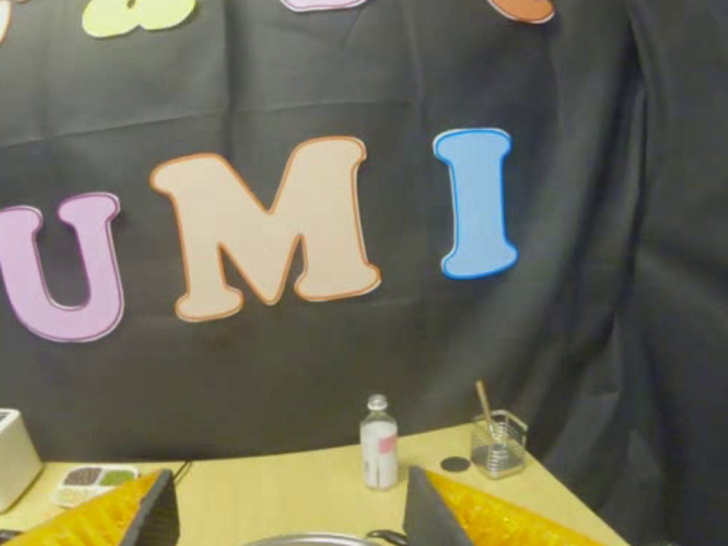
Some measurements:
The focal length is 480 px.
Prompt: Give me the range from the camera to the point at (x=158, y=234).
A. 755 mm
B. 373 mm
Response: A

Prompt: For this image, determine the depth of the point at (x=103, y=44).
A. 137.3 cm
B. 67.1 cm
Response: B

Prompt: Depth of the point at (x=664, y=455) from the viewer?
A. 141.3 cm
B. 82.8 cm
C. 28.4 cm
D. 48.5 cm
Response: B

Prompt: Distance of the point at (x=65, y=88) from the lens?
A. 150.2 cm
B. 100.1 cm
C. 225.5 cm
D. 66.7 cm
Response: D

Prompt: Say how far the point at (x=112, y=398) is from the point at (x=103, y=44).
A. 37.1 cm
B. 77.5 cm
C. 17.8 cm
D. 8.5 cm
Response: B

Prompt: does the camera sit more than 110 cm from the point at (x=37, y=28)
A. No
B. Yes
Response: A

